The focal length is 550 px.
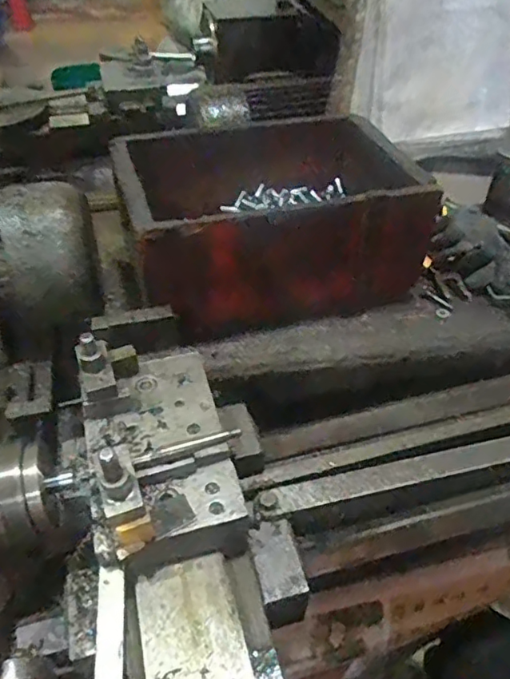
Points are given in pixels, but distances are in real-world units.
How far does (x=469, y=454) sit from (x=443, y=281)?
313 millimetres

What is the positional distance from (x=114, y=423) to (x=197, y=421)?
0.230 feet

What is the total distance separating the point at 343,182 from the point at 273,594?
2.022 ft

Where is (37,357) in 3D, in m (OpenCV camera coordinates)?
(-0.269, 0.022, 0.673)

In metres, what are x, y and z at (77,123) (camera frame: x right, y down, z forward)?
(-0.381, -0.466, 1.175)

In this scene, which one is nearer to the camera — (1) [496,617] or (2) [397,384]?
(2) [397,384]

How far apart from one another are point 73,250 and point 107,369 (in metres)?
0.22

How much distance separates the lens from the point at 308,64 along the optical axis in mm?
1296

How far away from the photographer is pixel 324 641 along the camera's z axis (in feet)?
1.81

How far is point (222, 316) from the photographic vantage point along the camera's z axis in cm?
67.9

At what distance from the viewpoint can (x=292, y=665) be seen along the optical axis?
21.79 inches

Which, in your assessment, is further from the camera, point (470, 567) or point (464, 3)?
point (464, 3)

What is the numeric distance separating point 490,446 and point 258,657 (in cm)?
28.3

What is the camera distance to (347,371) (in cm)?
67.5

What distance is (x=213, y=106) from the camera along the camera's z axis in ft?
2.95

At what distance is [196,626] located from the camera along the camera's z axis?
39.0 centimetres

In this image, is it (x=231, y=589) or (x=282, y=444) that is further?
(x=282, y=444)

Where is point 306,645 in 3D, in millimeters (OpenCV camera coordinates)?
(52, 308, 549)

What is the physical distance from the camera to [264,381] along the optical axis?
0.66m

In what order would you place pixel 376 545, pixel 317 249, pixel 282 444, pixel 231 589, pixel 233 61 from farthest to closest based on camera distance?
1. pixel 233 61
2. pixel 317 249
3. pixel 282 444
4. pixel 376 545
5. pixel 231 589

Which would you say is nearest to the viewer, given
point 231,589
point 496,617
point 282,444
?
point 231,589

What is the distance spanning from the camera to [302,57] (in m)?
1.30

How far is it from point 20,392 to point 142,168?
34.5 cm
